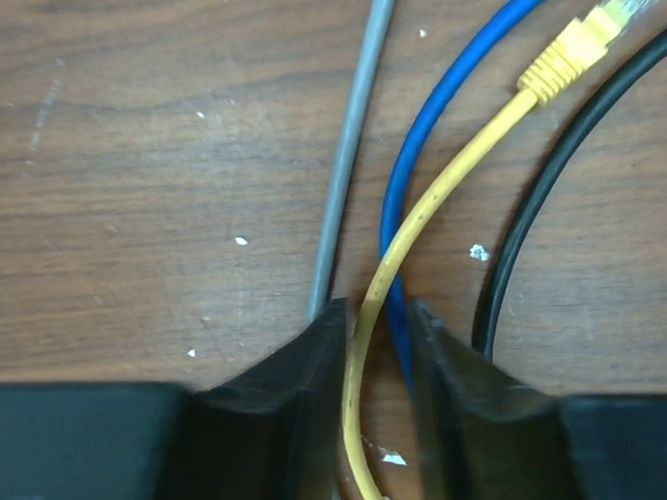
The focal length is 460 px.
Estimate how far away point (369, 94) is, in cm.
14.4
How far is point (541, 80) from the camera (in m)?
0.128
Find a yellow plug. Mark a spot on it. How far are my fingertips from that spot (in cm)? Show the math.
Where the fingertips would meet: pixel (376, 308), depth ≈ 14.9 cm
Yellow plug: pixel (578, 48), depth ≈ 12.5 cm
Ahead = object depth - fingertip depth = 12.5 - 14.9 = -2.4 cm
Right of the fingertips ≈ 5.6 cm
Down from the fingertips ≈ -7.5 cm
Total distance = sqrt(ahead^2 + right^2 + down^2) = sqrt((-2.4)^2 + 5.6^2 + (-7.5)^2) = 9.7 cm
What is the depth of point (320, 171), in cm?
15.1
